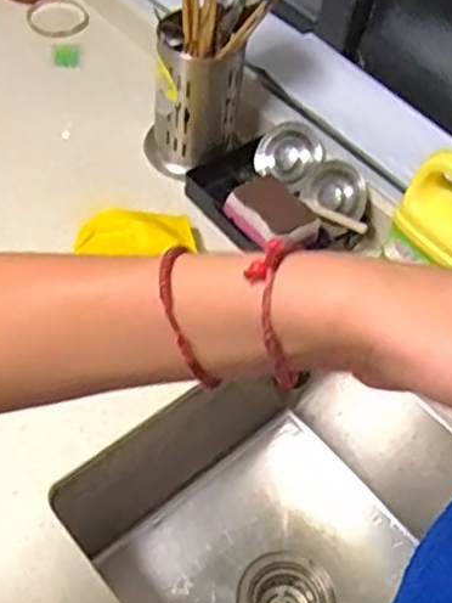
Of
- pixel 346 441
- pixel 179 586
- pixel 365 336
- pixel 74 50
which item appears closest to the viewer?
pixel 365 336

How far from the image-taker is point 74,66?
1040mm

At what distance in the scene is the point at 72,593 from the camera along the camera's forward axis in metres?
0.600

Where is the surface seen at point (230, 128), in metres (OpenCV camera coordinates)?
(0.005, -0.210, 0.880)

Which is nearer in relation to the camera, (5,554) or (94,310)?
(94,310)

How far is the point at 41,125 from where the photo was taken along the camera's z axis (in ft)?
3.725

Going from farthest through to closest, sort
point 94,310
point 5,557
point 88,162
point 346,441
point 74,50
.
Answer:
point 88,162 → point 74,50 → point 346,441 → point 5,557 → point 94,310

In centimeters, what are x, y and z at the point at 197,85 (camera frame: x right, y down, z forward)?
(-3.2, -24.3, 81.4)

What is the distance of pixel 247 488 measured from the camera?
87.5 cm

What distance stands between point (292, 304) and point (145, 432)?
0.496 meters

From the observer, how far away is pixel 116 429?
68.7cm

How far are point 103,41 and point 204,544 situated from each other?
73.7cm

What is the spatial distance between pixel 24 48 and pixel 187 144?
408 millimetres

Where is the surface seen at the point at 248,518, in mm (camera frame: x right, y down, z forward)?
(26, 254, 860)

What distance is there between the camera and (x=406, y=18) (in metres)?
1.041

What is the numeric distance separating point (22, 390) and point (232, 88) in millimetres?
616

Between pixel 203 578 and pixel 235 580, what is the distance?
37mm

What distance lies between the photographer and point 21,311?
262 millimetres

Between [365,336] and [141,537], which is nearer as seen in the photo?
[365,336]

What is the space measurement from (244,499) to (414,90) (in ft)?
2.243

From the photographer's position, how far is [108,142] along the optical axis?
1.113 meters

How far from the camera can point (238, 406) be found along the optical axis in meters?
0.803

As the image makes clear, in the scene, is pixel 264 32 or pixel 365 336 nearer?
pixel 365 336
